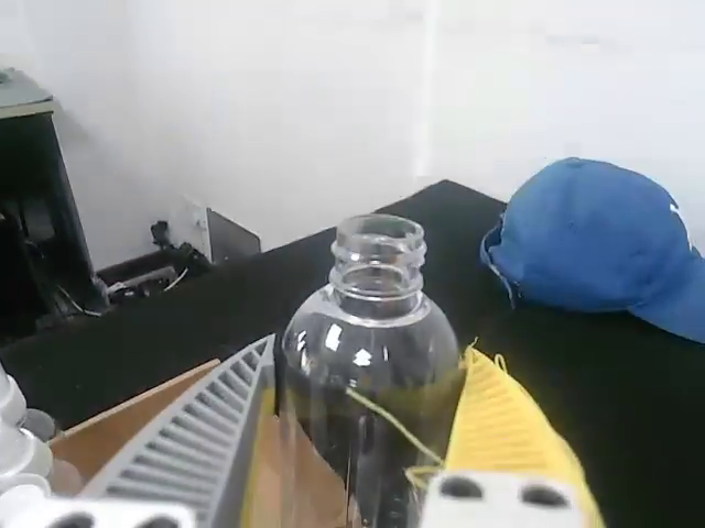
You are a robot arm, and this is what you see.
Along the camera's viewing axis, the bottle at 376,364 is 10.4 cm out.
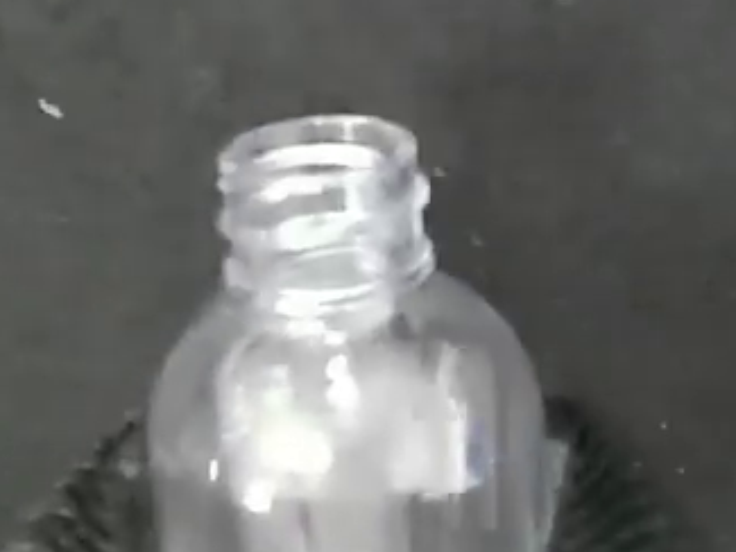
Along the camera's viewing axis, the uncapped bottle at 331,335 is 10.7 cm out.
